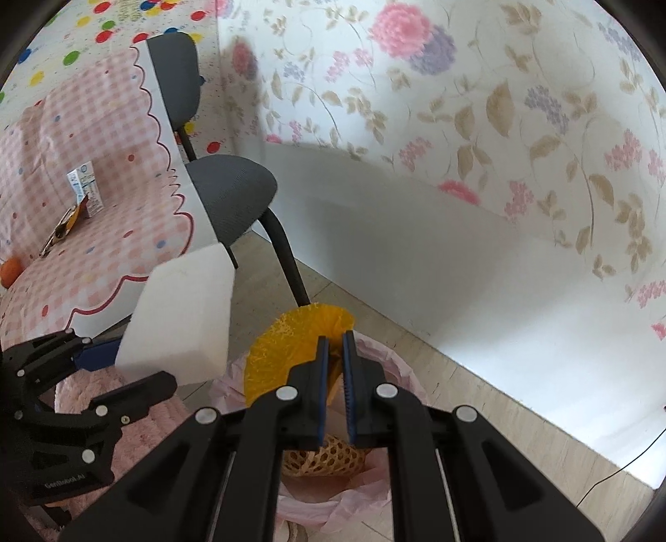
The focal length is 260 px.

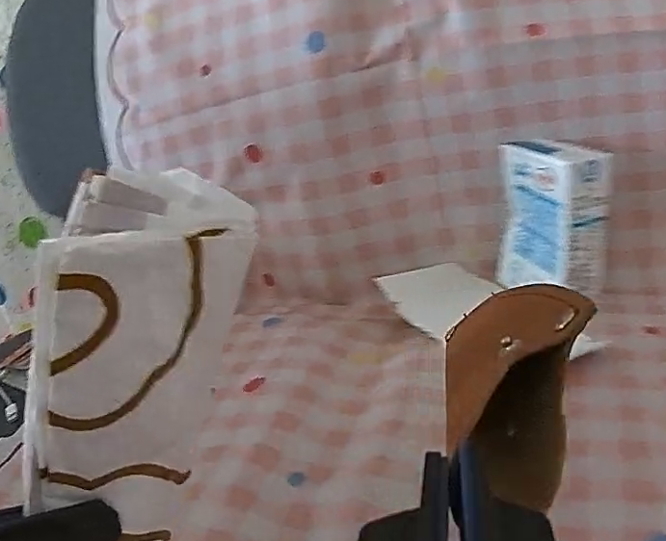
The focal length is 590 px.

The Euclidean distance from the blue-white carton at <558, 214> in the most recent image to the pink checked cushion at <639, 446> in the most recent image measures 6.0 inches.
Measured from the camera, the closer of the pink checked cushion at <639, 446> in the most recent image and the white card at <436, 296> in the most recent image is the pink checked cushion.
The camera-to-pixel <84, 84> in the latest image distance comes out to 19.9 inches.
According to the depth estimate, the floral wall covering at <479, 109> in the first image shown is 10.1 inches from the camera.
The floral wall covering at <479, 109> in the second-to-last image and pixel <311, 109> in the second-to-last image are 13.8 inches apart.
